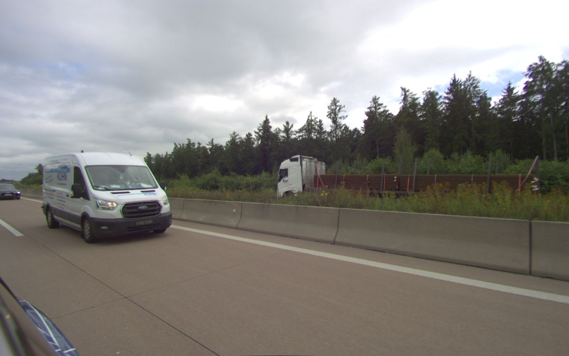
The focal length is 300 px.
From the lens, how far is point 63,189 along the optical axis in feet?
33.0

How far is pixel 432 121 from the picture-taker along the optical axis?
221 ft

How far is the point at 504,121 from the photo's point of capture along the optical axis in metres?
61.4

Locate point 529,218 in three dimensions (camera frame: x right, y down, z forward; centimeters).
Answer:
(436, 71, 518)

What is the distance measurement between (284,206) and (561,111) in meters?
69.7

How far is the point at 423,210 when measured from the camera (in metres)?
7.03

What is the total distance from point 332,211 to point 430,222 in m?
2.17

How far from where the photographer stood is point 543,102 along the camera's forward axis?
5432 centimetres

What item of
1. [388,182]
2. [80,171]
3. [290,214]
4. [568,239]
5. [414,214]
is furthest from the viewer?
[388,182]

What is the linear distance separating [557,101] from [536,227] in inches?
2721

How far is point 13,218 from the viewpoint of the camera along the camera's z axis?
1308 cm

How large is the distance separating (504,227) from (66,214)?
11.7 m

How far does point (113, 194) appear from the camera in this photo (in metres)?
10.9

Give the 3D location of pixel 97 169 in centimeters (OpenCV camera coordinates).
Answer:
(-713, -27, 1152)

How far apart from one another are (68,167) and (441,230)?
39.7ft

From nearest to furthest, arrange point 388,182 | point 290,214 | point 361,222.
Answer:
point 361,222 < point 290,214 < point 388,182

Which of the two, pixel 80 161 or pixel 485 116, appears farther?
pixel 485 116

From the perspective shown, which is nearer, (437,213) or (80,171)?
(437,213)

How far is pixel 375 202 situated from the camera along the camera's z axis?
7.02 m

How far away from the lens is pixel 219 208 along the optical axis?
10032mm

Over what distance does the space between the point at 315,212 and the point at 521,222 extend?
4025mm

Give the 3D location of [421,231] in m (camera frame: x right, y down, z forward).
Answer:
(2.75, 1.03, 5.73)

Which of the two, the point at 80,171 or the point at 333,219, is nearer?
the point at 333,219
